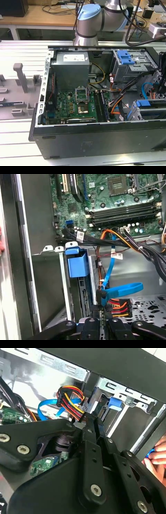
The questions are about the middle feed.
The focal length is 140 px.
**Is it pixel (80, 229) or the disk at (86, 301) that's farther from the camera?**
pixel (80, 229)

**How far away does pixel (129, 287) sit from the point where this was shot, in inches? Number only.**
6.4

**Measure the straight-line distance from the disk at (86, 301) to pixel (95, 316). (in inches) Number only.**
2.5

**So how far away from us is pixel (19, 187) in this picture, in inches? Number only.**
7.5

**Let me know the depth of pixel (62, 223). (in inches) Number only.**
13.3

